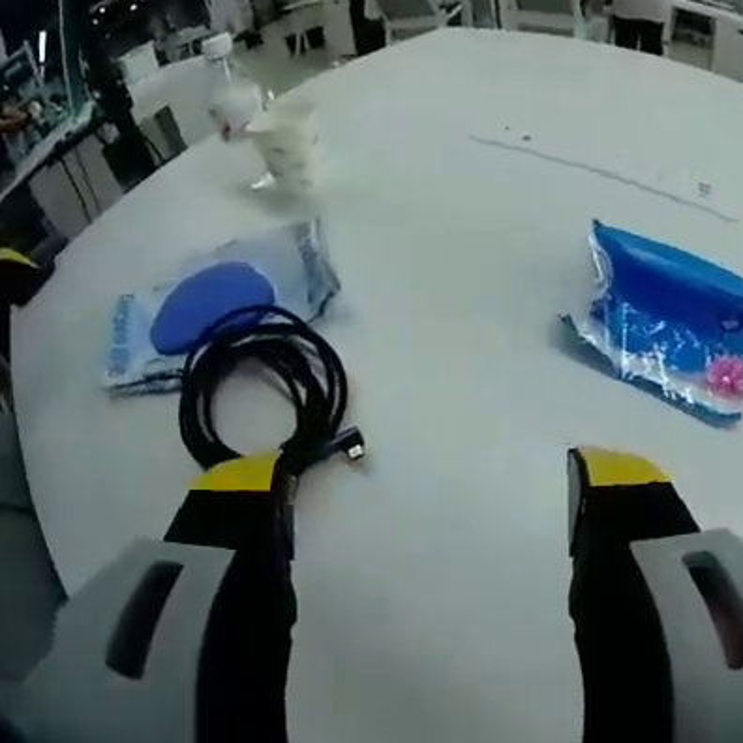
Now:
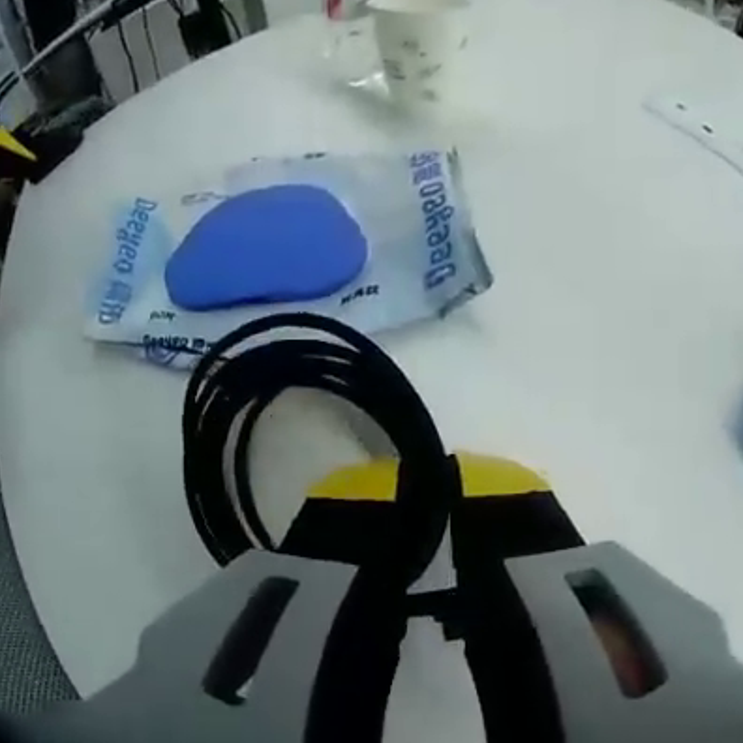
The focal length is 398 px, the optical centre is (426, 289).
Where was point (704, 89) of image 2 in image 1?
[534, 104]
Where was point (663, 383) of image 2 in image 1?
[477, 319]
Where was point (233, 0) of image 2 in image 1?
[148, 122]
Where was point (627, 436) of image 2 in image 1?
[453, 356]
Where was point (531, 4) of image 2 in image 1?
[390, 78]
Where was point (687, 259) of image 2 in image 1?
[496, 238]
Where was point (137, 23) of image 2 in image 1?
[73, 160]
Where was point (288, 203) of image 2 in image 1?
[221, 275]
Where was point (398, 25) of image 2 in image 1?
[268, 140]
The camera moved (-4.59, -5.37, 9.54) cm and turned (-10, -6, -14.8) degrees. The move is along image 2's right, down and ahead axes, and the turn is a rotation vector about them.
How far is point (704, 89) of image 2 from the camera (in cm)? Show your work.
Same point in image 1: (534, 104)
Lens distortion: too large to triangulate
Depth by eye ≈ 31.4 cm
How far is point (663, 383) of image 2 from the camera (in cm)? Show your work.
Same point in image 1: (477, 319)
Lens distortion: too large to triangulate
Depth by eye ≈ 14.8 cm
